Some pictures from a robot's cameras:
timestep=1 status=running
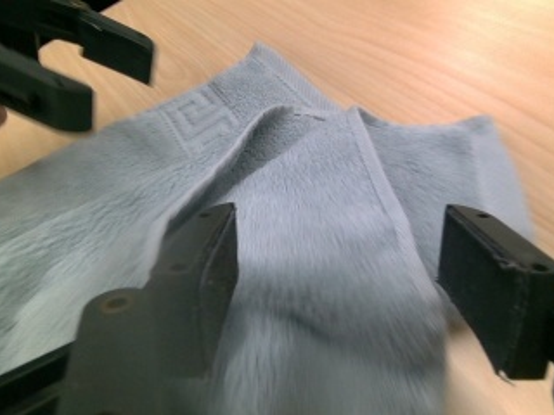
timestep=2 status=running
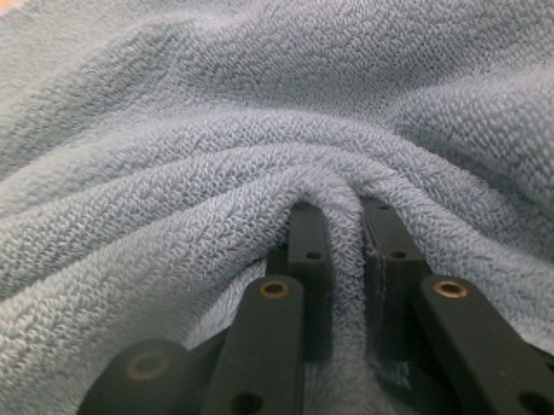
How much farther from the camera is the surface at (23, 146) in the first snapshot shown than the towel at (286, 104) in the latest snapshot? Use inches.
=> 7.2 inches
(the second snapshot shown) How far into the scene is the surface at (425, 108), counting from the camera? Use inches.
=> About 5.3 inches
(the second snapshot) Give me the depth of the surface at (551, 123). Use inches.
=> About 4.1 inches
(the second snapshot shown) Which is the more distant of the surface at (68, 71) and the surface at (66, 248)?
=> The surface at (68, 71)
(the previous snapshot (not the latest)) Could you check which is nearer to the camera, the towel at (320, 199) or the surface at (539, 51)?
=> The towel at (320, 199)
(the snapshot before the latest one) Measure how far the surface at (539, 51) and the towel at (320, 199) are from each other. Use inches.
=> About 7.1 inches
